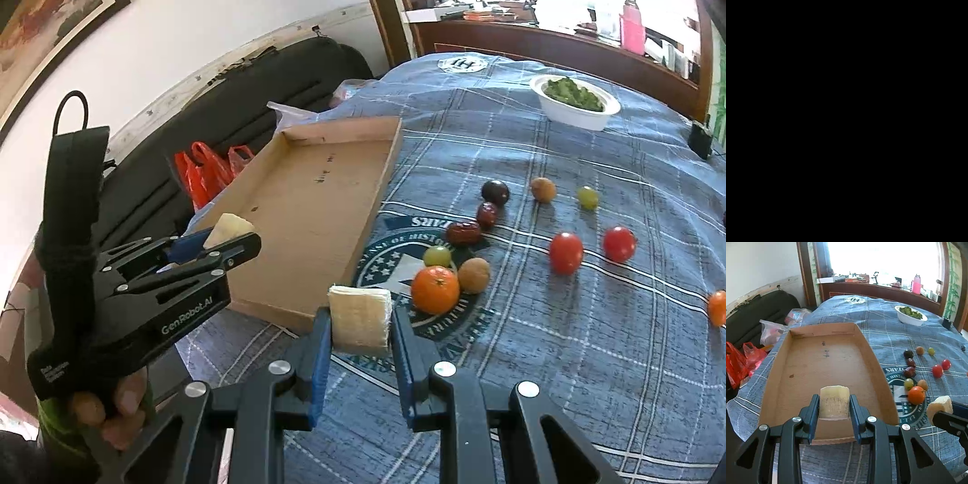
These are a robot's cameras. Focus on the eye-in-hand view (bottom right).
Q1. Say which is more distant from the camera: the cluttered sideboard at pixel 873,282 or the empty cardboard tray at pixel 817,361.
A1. The cluttered sideboard is further.

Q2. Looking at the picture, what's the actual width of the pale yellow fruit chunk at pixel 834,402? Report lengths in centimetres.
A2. I'd put it at 2.8 cm.

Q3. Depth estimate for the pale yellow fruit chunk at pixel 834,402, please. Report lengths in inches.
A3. The camera is 4.0 in from the pale yellow fruit chunk at pixel 834,402.

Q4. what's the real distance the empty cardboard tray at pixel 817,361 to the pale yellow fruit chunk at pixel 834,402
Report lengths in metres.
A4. ~0.169 m

